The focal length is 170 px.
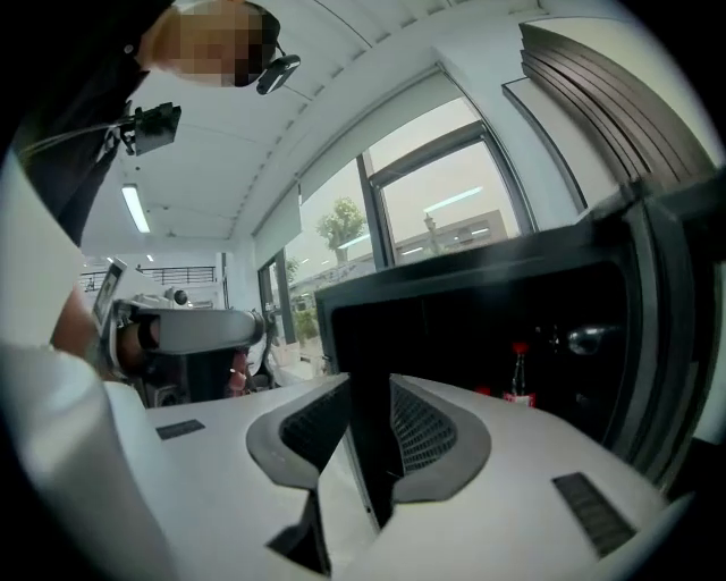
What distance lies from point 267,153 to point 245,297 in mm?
2330

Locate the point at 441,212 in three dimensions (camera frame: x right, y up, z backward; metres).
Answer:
(0.462, 0.461, -0.929)

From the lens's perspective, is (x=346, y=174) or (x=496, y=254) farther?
(x=346, y=174)

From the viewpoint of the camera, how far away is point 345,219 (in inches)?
54.33

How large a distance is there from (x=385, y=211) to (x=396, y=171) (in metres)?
0.296

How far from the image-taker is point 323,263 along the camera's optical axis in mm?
1612

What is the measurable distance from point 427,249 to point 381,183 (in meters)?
0.602

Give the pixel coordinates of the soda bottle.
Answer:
(521, 380)

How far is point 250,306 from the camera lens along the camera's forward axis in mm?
2687

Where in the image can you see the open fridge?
(454,300)

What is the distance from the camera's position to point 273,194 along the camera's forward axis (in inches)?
78.80

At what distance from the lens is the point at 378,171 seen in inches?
44.21

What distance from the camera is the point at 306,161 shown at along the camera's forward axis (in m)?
1.556

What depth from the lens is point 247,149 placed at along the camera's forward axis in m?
1.399

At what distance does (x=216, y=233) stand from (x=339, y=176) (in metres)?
3.190

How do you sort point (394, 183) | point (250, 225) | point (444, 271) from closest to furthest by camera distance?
point (444, 271), point (394, 183), point (250, 225)

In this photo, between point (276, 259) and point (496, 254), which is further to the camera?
point (276, 259)

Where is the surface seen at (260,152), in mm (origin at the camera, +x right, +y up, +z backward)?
(-1241, 1622, -1514)

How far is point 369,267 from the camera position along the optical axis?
1.272m
